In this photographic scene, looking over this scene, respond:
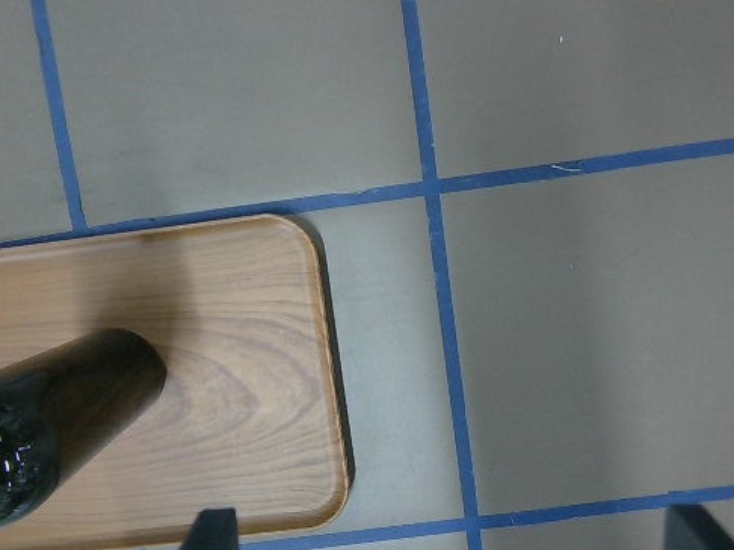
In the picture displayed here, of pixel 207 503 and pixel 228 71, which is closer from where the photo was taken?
pixel 228 71

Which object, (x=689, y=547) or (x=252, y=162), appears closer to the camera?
(x=689, y=547)

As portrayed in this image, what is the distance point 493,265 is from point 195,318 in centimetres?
20.9

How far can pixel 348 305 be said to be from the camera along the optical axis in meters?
0.49

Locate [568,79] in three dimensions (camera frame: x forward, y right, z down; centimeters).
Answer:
(45.7, 13.3, -12.9)

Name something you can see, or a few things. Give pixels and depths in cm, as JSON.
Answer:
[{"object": "bottle", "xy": [26, 420], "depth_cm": 33.4}, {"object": "tray", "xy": [239, 361], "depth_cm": 49.5}]

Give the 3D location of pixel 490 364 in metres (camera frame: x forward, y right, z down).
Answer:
(0.485, 0.086, 0.063)

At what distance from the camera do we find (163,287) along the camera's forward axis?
1.614 ft

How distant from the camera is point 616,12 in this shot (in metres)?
0.45

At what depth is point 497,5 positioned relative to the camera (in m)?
0.46

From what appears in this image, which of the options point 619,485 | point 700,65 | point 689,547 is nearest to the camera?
point 689,547

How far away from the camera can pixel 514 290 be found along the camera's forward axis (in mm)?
477

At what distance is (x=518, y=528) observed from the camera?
49.8cm

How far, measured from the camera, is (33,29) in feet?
1.56

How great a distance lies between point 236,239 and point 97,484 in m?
0.21

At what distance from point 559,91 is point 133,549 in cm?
44.2

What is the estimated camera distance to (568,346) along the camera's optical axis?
479 mm

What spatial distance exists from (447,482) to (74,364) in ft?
0.85
